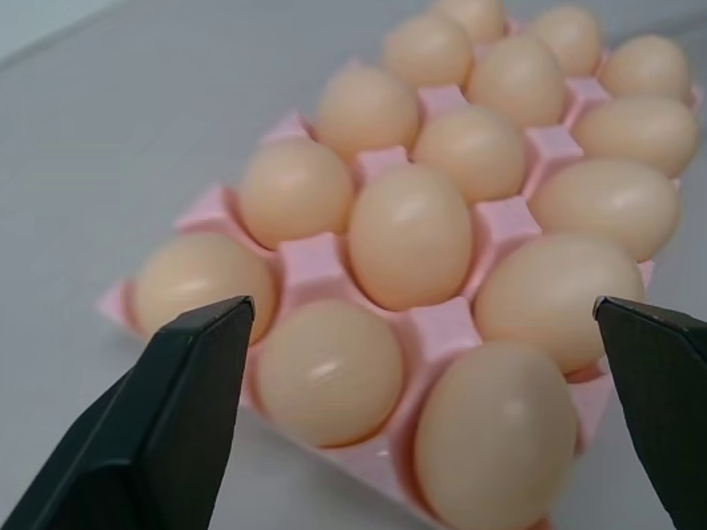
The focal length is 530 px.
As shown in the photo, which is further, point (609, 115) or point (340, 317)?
point (609, 115)

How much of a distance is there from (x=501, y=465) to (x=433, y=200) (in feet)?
0.245

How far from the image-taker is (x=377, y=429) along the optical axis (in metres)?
0.130

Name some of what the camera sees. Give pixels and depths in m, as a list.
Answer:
- corner egg (497, 434): 0.112 m

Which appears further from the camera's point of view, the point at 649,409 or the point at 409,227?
the point at 409,227

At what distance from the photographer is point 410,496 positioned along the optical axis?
121 millimetres

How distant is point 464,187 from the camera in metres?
0.165

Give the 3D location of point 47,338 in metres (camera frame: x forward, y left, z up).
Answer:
(0.172, 0.100, -0.024)

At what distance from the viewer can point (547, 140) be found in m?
0.186

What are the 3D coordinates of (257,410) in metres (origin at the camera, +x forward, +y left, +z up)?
(0.133, 0.024, -0.037)

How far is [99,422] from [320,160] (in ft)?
0.373

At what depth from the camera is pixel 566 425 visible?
0.378 feet

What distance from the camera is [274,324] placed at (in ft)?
0.490

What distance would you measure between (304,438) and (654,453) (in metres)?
0.077

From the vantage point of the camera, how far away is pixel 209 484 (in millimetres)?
76

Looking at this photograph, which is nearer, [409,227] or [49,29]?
[409,227]

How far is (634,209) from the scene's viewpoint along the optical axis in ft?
0.496

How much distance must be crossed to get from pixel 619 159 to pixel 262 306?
0.122 metres
